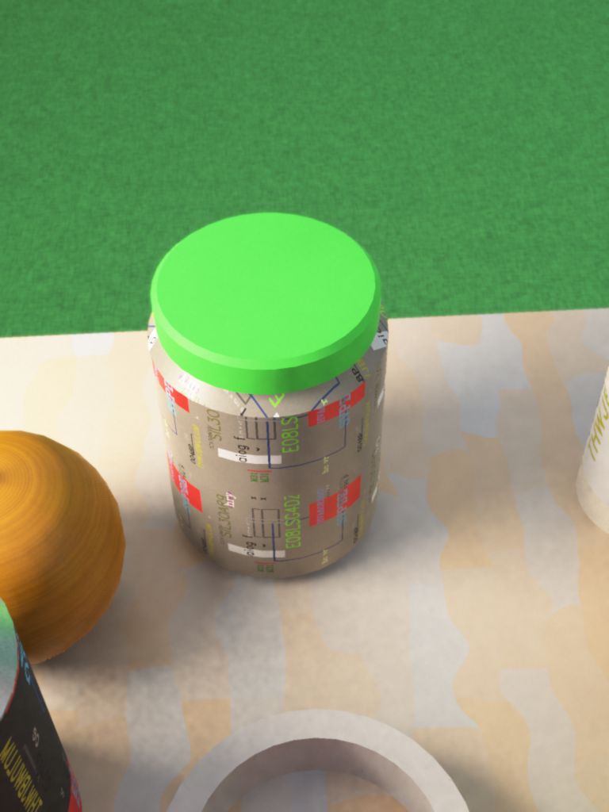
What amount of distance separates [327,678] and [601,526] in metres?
0.12

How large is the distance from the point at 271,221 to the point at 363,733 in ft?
0.56

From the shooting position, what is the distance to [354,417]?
35.8cm

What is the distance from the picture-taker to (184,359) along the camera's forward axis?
33.9 centimetres

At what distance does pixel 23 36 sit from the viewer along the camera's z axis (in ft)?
7.83

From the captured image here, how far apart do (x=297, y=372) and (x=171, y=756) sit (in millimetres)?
139

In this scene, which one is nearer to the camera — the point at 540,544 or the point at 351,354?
the point at 351,354

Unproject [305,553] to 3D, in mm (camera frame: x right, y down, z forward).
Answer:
(0, 53, 398)

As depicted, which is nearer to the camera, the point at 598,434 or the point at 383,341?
the point at 383,341

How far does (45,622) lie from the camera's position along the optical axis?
350 millimetres

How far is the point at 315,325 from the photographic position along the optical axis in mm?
338

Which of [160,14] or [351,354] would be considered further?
[160,14]

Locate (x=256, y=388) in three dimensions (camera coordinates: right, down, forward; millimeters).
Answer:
(-15, -5, 335)

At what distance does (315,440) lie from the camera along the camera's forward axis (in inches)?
13.90

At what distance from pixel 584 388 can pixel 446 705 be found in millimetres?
164

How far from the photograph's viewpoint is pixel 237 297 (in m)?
0.35

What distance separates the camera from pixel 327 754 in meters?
0.35

